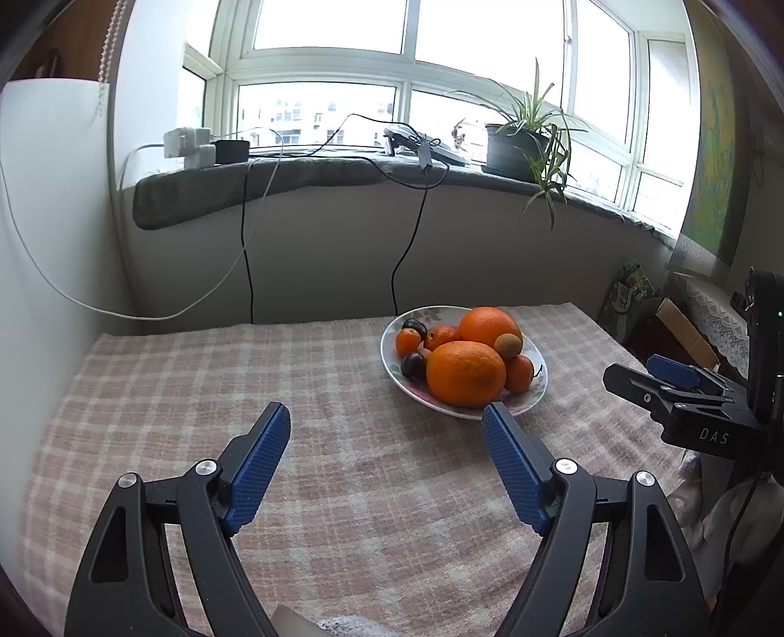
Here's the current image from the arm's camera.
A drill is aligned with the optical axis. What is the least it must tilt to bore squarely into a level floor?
58 deg
